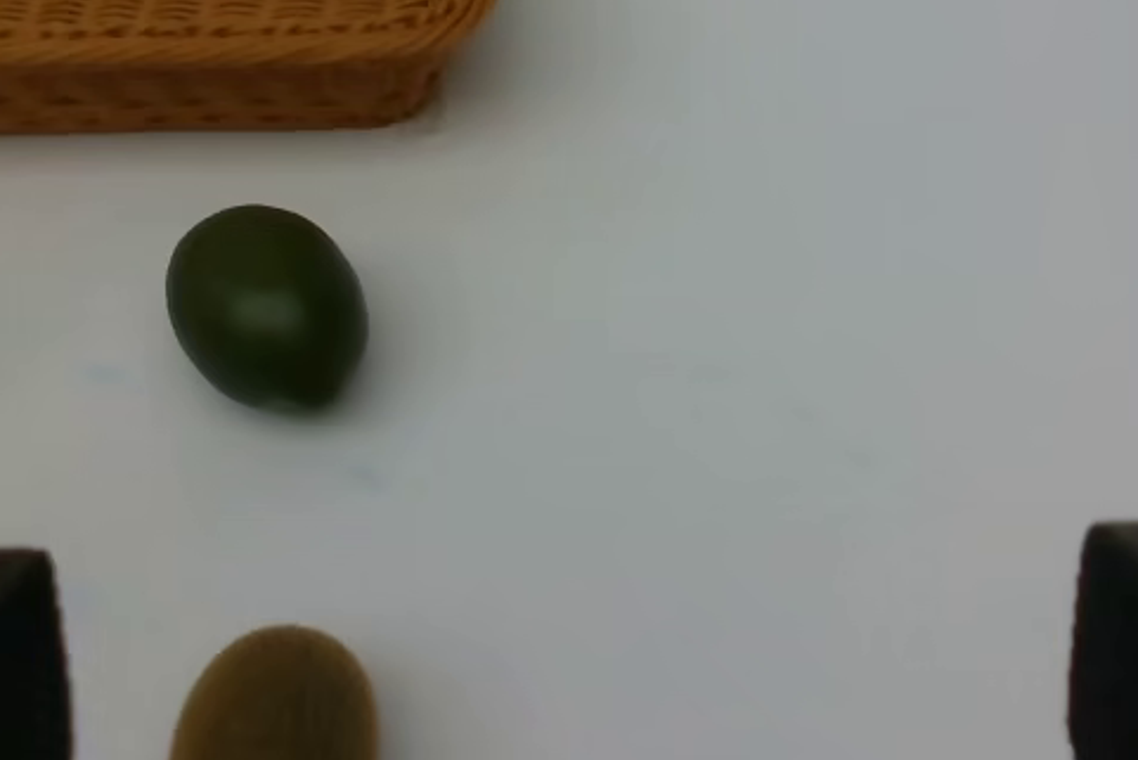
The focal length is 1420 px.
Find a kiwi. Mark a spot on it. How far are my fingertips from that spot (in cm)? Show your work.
Where the fingertips would meet: pixel (574, 613), depth ≈ 12.0 cm
Kiwi: pixel (270, 720), depth ≈ 34.9 cm
Ahead = object depth - fingertip depth = 34.9 - 12.0 = 22.9 cm
Right of the fingertips ≈ -6.5 cm
Down from the fingertips ≈ 8.4 cm
Total distance = sqrt(ahead^2 + right^2 + down^2) = sqrt(22.9^2 + (-6.5)^2 + 8.4^2) = 25.2 cm
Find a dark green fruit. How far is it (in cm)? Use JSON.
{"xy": [261, 308], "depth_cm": 42.9}
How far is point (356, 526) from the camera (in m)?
0.435
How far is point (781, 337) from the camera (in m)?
0.477
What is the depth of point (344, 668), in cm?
36.4
